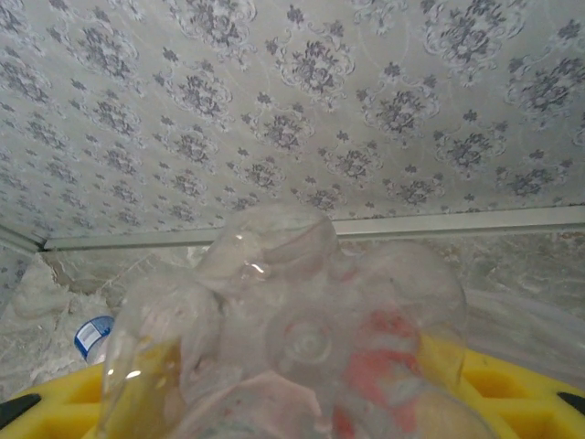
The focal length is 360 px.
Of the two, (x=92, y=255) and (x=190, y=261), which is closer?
(x=190, y=261)

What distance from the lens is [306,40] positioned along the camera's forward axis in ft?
0.891

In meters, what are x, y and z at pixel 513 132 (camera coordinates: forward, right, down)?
(0.320, 0.199, -0.079)

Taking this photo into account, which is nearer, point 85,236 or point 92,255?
point 92,255

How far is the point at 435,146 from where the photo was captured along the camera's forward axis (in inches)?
13.79

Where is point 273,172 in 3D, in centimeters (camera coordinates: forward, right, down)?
(42.8, -2.4, -5.7)

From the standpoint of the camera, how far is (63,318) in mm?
592

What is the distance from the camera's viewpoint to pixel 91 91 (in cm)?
35.2

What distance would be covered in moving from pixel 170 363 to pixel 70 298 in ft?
2.164

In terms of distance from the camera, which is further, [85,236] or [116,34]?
[85,236]

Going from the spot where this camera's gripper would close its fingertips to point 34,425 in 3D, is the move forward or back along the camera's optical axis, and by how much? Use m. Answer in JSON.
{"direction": "back", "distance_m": 0.035}

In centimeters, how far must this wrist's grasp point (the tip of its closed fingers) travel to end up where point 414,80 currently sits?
26.4

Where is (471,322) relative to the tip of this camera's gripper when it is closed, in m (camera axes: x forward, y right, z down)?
(0.269, 0.180, 0.069)

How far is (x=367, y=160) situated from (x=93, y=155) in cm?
34.3

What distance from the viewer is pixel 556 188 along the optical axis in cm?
37.7

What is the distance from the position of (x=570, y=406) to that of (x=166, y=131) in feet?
1.308

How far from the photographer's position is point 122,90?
0.345 metres

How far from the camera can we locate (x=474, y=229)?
411 millimetres

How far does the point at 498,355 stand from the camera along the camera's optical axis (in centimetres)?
33.9

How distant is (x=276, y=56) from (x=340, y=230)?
25.4 cm

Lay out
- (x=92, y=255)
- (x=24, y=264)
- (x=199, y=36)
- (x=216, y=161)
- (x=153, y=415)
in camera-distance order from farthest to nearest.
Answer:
(x=24, y=264), (x=92, y=255), (x=216, y=161), (x=199, y=36), (x=153, y=415)

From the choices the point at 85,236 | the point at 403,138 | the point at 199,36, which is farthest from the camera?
the point at 85,236

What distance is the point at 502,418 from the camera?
0.181 feet

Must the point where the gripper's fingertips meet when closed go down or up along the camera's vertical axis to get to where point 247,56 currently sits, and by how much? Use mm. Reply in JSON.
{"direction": "up", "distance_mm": 170}

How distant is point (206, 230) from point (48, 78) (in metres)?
0.294

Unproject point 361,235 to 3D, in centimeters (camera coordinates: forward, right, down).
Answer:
(46.4, 8.8, 2.0)

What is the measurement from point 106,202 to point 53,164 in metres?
0.098
